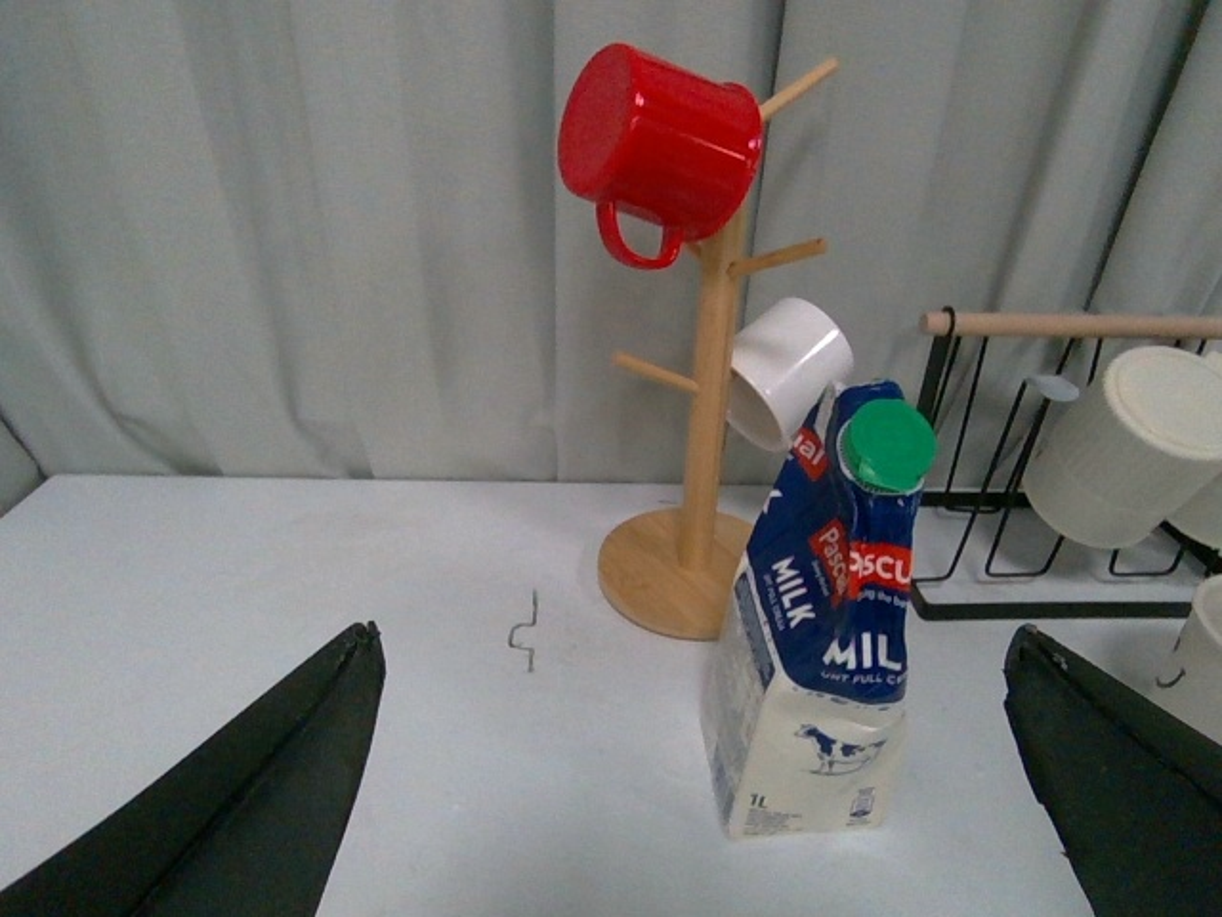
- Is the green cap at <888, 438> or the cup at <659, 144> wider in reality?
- the cup
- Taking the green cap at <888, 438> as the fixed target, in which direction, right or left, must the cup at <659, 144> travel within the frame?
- right
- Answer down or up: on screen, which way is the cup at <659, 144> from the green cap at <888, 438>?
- up
